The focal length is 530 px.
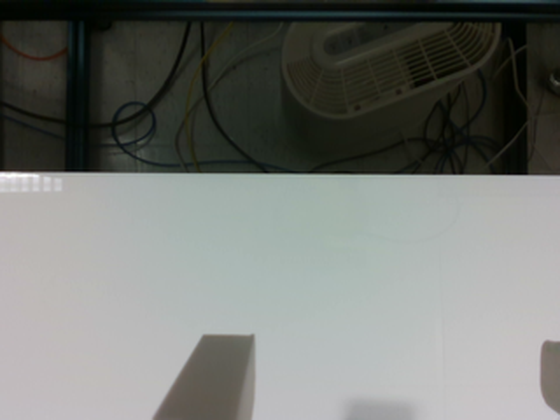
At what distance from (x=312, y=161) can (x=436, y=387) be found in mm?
1052

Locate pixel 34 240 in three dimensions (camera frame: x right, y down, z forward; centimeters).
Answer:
(-20.6, 2.6, 45.1)

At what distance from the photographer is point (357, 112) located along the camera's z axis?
1.043 metres

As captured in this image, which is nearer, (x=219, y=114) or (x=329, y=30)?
(x=329, y=30)

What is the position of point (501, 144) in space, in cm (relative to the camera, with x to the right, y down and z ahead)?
(59.5, -17.5, 146.2)

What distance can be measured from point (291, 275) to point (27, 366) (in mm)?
231

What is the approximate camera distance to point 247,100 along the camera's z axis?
1463 mm

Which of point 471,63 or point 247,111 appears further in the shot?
point 247,111

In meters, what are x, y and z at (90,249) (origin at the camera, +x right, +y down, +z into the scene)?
(-0.159, 0.034, 0.449)

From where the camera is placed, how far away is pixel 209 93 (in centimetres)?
146.8

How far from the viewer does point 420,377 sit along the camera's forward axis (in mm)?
440

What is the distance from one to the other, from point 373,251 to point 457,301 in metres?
0.079

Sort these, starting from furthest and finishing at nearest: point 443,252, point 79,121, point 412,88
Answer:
point 79,121 → point 412,88 → point 443,252

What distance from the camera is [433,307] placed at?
44.2 centimetres

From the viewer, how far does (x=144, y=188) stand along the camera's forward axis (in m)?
0.450

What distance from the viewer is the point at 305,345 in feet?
1.449

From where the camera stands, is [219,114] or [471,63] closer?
[471,63]

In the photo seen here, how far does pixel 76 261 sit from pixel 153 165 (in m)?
1.045

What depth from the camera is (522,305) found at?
0.442 meters

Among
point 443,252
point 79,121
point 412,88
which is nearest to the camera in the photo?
point 443,252

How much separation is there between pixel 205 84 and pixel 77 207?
1.062 meters

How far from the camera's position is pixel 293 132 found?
1366 millimetres

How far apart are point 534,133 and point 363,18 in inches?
44.36
